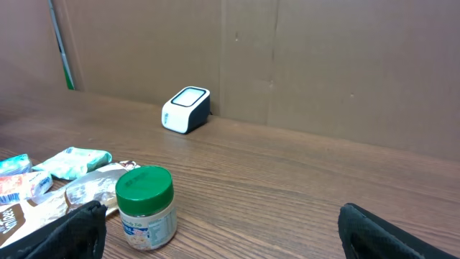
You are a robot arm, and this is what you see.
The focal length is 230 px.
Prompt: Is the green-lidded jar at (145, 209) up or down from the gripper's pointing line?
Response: down

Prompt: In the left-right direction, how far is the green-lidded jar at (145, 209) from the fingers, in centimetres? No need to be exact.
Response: left by 9

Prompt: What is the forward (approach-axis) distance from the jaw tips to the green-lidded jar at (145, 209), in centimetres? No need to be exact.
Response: 12

